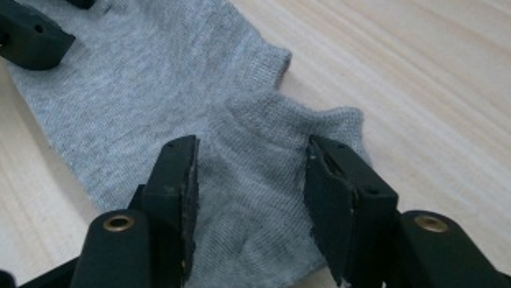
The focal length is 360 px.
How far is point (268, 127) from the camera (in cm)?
9.6
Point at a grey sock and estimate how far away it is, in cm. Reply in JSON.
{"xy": [170, 71], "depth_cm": 12.0}
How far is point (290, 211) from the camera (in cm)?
9.3
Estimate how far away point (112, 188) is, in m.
0.10
